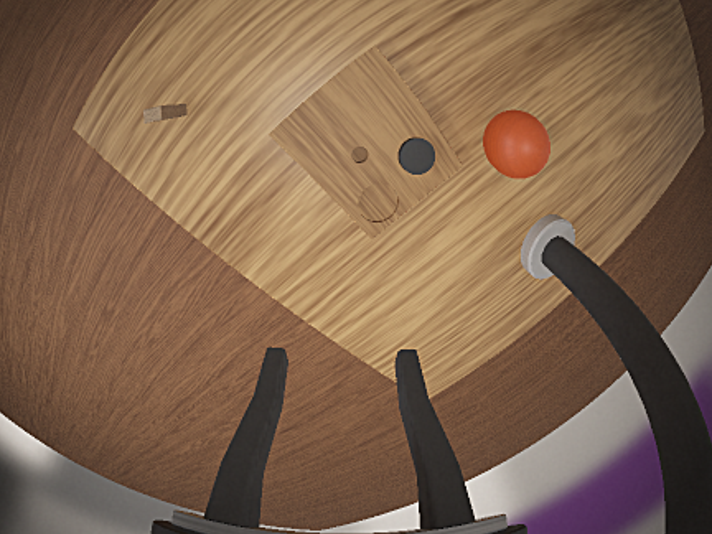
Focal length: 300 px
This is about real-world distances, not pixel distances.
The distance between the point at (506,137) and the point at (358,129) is 13 centimeters.
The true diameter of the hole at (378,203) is 4 centimeters.
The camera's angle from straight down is 33°.
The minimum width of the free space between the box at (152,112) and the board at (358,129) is 8 centimeters.
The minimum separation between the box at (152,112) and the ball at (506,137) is 26 centimeters.
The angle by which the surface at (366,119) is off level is 0°.
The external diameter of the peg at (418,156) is 3 centimeters.
